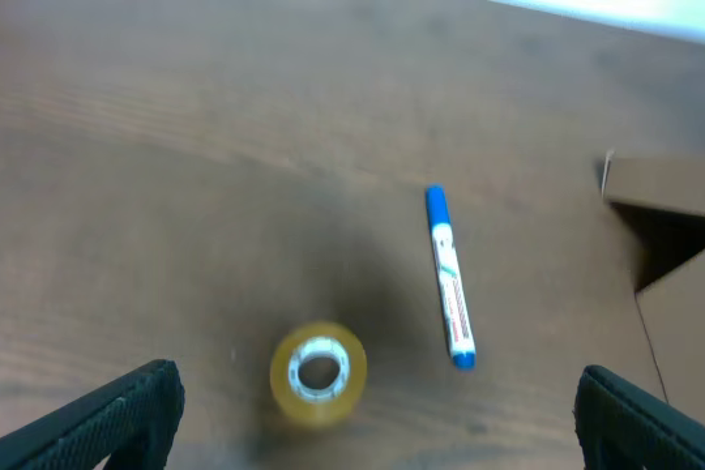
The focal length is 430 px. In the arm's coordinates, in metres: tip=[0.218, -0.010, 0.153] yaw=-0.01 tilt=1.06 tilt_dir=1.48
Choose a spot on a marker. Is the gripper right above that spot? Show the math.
Marker: pixel (460, 337)
Spot straight below the gripper: (327, 464)
Offset right in the image ≈ 0.078 m
Offset up in the image ≈ 0.073 m
Image right, in the arm's axes = (cos(yaw), sin(yaw)) = (cos(-0.01), sin(-0.01)) = (1.000, -0.010)
Image up, in the arm's axes = (-sin(yaw), cos(yaw)) = (0.010, 1.000)
Move = offset right × image right + offset up × image up = 0.078 × (1.000, -0.010) + 0.073 × (0.010, 1.000) = (0.079, 0.072) m
New position = tip + move = (0.218, -0.010) + (0.079, 0.072) = (0.297, 0.062) m
Length of the move = √(0.079² + 0.072²) = 0.107 m
Lined up (within 0.02 m)? 0.107 ≥ 0.02, so no
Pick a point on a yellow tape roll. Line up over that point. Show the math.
Yellow tape roll: pixel (315, 406)
Spot straight below the gripper: (327, 464)
Offset right in the image ≈ -0.009 m
Offset up in the image ≈ 0.027 m
Image right, in the arm's axes = (cos(yaw), sin(yaw)) = (cos(-0.01), sin(-0.01)) = (1.000, -0.010)
Image up, in the arm's axes = (-sin(yaw), cos(yaw)) = (0.010, 1.000)
Move = offset right × image right + offset up × image up = -0.009 × (1.000, -0.010) + 0.027 × (0.010, 1.000) = (-0.009, 0.027) m
New position = tip + move = (0.218, -0.010) + (-0.009, 0.027) = (0.209, 0.017) m
Length of the move = √((-0.009)² + 0.027²) = 0.028 m
Lined up before the move (within 0.02 m)? 0.028 ≥ 0.02, so no
